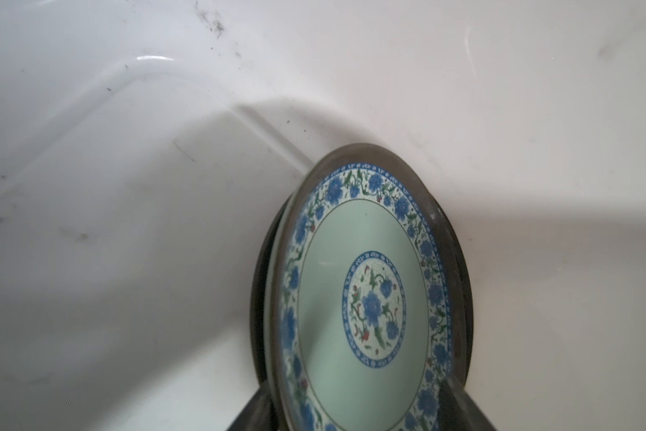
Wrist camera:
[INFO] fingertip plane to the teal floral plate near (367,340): 43 millimetres
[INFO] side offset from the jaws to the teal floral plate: right 6 millimetres
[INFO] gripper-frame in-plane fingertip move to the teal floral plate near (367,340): right 6 millimetres, down 24 millimetres
